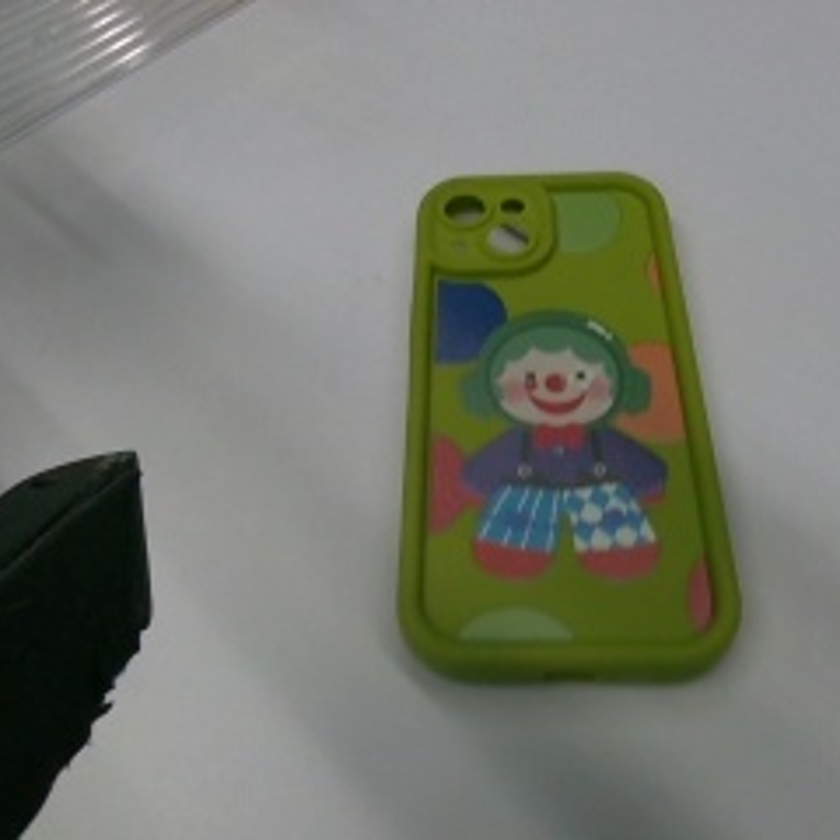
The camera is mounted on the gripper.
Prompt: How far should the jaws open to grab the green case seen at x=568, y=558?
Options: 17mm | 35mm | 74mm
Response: 74mm

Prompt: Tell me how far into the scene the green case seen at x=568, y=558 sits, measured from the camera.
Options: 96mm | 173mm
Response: 173mm

